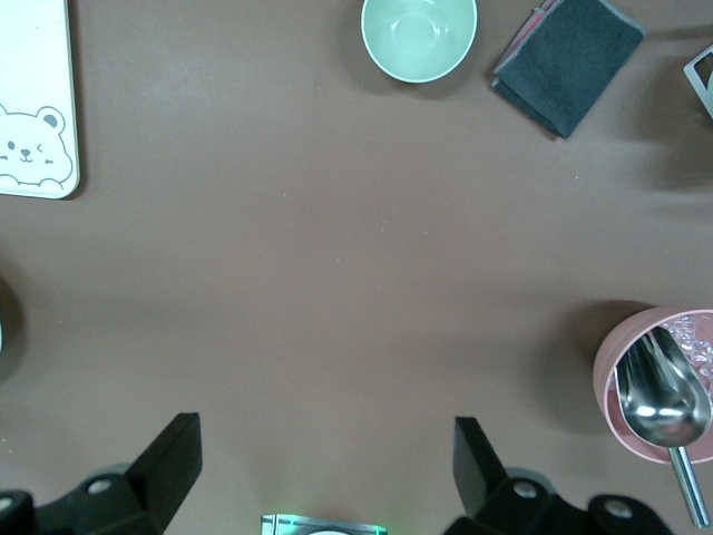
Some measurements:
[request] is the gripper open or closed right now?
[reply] it's open
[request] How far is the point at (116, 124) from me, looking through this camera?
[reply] Approximately 0.525 meters.
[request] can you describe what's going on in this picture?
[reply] it's a view looking down at a grayish-brown surface with black gripper fingers at the bottom edge. around the edges there's a mint green bowl, a folded dark cloth, a white board with a bear drawing, and a pink container with a metal spoon on it. the middle of the surface is mostly empty.
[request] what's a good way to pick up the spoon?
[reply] grip it by the handle and lift gently
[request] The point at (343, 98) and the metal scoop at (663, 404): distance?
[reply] roughly 0.529 meters
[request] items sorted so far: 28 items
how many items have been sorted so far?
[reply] 28 items have been sorted so far.
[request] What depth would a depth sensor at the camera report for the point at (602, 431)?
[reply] It's about 0.596 meters away.
